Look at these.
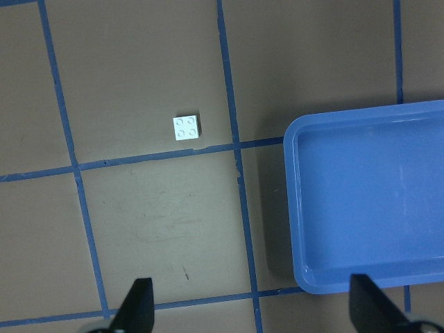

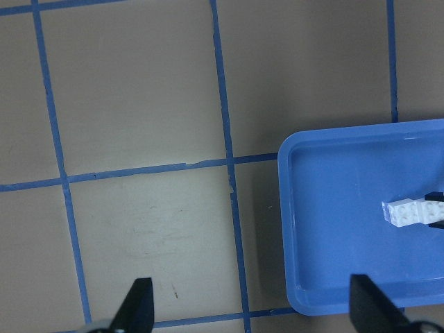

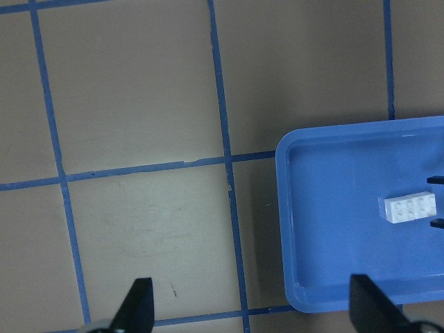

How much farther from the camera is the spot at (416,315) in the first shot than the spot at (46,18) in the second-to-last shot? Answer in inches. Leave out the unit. 3.0
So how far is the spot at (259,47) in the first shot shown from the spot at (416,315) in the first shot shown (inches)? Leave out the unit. 19.1
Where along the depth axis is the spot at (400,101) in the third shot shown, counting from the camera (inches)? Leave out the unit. 18.1
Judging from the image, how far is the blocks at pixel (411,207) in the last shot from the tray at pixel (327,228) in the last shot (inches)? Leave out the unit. 4.8
